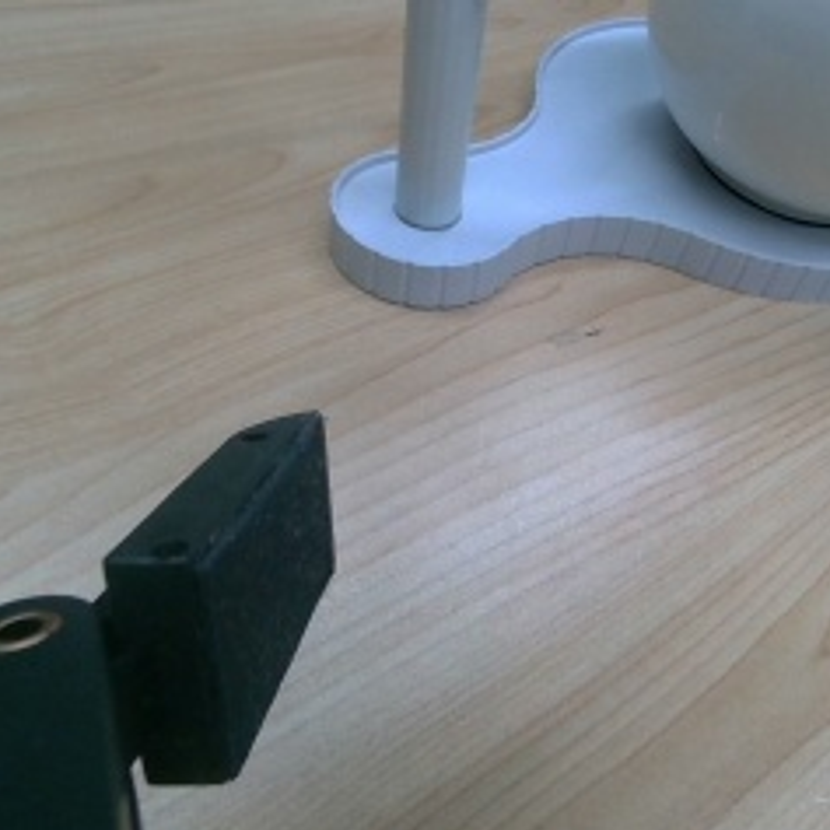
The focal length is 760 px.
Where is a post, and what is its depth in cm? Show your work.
Location: (432, 106)
Edge pixels: (400, 111), (470, 116)
Size in the image = √((470 - 400)² + (116 - 111)²) = 70 px
Real size ≈ 1.9 cm
Distance = focal length × real size / size in the image = 760 × 1.9 / 70 = 20.6 cm
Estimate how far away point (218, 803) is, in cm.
13.9
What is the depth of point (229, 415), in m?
0.190
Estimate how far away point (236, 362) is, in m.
0.200
